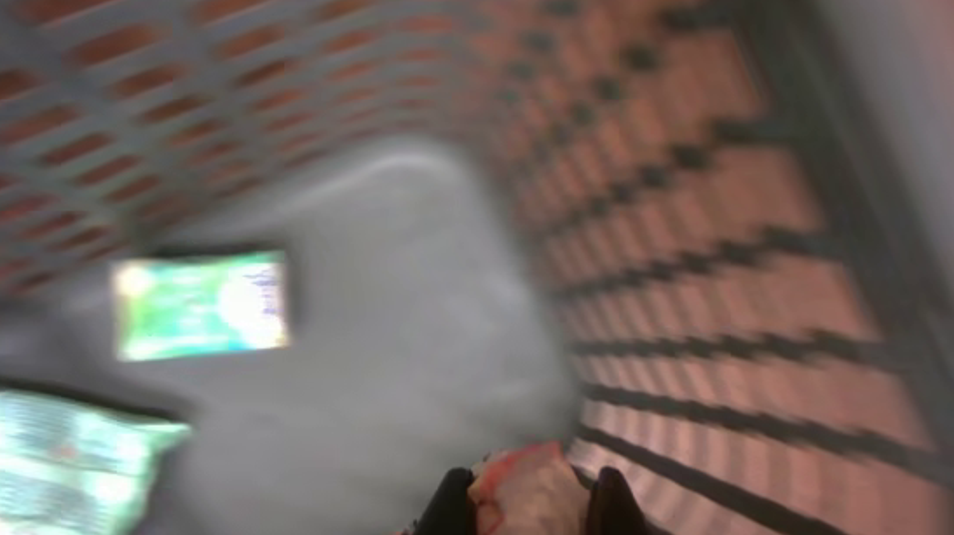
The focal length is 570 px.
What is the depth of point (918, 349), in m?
0.14
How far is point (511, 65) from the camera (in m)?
0.23
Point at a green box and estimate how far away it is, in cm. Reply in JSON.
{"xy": [204, 305], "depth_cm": 29.0}
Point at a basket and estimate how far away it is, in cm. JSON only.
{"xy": [733, 250], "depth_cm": 17.8}
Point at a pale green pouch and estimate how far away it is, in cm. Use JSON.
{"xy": [35, 467], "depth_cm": 27.3}
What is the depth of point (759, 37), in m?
0.13
